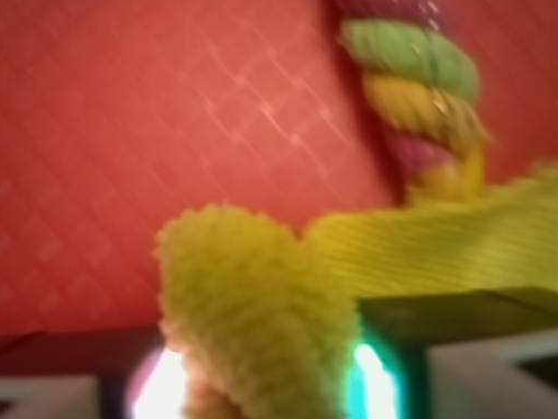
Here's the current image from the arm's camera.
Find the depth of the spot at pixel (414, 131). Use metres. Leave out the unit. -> 0.063
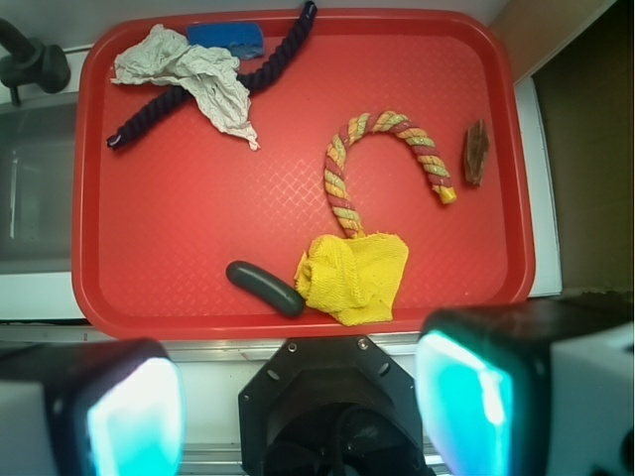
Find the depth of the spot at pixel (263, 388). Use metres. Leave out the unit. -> 0.255
